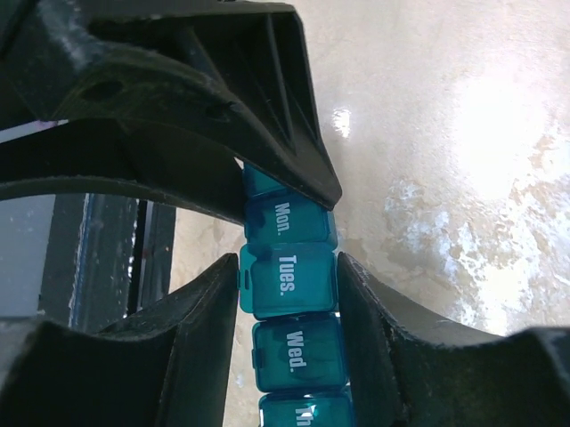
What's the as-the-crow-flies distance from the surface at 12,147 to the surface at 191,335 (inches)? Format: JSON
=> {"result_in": 3.2}
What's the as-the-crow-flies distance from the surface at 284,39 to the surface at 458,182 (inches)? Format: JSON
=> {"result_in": 5.5}
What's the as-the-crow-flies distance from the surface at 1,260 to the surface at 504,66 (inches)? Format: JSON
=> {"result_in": 19.1}
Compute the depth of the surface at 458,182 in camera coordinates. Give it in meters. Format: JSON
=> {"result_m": 0.212}
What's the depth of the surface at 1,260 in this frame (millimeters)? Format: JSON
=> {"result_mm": 367}
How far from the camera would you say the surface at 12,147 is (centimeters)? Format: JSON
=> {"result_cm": 10.1}
